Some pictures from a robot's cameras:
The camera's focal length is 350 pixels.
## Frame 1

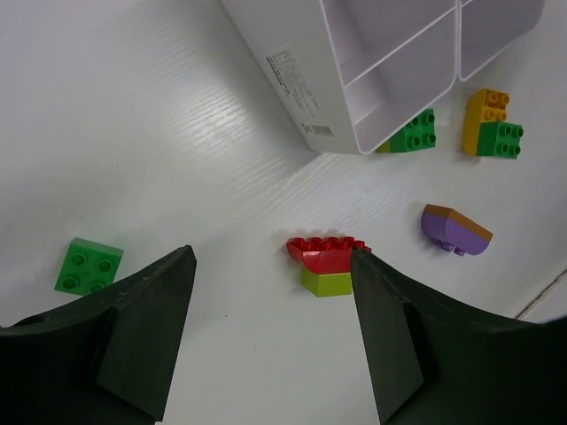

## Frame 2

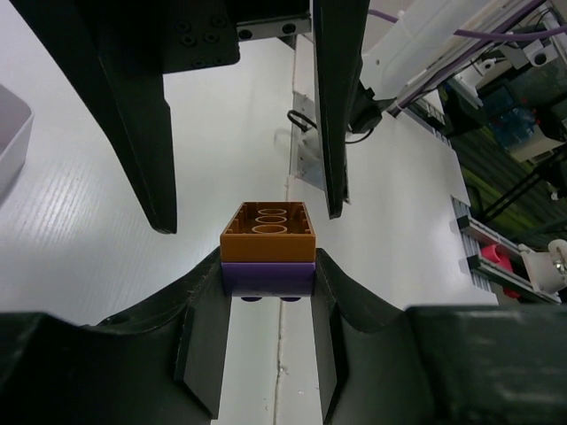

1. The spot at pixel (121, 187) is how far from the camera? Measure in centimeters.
37.6
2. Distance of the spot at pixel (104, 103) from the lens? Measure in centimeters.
11.3
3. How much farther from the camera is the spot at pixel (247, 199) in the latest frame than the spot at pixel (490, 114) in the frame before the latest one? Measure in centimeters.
15.3
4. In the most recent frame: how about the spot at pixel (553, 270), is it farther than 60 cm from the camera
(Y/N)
Y
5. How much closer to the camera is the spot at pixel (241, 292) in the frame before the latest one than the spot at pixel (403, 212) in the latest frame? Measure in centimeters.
43.0
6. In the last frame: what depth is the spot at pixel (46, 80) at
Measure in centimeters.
37.6
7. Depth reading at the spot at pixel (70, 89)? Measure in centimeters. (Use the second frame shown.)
38.8
